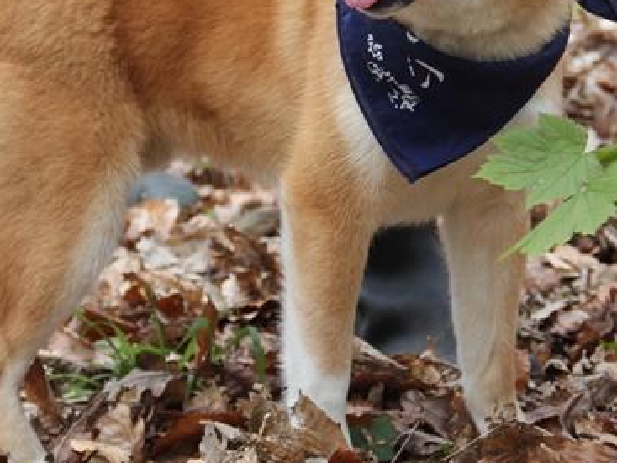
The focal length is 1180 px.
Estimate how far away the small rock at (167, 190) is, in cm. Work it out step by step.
Endpoints: (130, 194), (198, 195)
Real span ≈ 24.5 cm
Span in the image = sqrt((198 - 130)^2 + (195 - 194)^2) = 68 px
Depth = focal length * real span / span in the image = 1180 * 24.5 / 68 = 425.1 cm
